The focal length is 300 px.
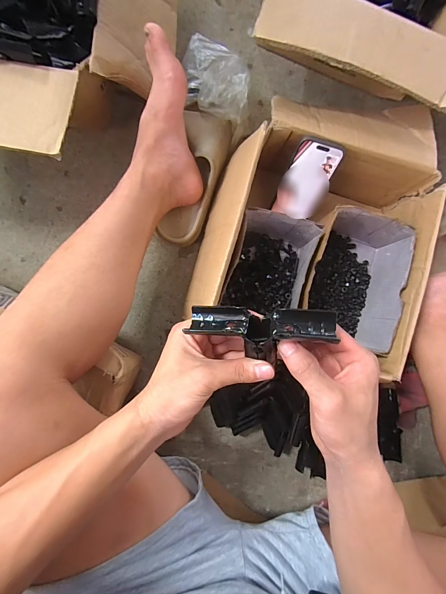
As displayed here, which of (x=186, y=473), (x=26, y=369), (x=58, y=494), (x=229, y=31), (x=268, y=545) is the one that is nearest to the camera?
(x=58, y=494)

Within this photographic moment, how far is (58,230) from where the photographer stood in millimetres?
507

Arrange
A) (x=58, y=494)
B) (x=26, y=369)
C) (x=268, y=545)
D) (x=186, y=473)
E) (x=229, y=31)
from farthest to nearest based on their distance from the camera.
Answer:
(x=229, y=31), (x=186, y=473), (x=268, y=545), (x=26, y=369), (x=58, y=494)

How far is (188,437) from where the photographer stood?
20.67 inches

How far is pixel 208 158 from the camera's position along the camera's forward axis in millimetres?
462

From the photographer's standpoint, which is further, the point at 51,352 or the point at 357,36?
the point at 357,36

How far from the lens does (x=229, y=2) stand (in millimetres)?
568

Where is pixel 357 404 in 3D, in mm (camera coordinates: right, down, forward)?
(108, 87, 239)

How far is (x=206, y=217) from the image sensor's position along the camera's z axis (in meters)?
0.515

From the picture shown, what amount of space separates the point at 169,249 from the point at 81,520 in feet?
1.294

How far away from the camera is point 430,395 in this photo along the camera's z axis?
0.455 metres

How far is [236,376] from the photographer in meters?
0.259

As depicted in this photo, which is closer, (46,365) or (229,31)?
(46,365)

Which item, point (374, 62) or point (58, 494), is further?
point (374, 62)

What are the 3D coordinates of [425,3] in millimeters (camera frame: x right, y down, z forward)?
(368, -534, 539)

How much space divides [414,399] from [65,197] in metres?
0.712

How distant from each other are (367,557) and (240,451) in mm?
293

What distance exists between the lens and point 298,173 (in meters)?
0.468

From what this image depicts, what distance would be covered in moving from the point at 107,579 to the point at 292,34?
707 millimetres

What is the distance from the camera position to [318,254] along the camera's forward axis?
455mm

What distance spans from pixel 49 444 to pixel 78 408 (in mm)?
42

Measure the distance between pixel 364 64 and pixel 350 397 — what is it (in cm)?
45.2

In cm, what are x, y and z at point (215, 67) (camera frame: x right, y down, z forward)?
(-1.2, -36.5, 47.2)
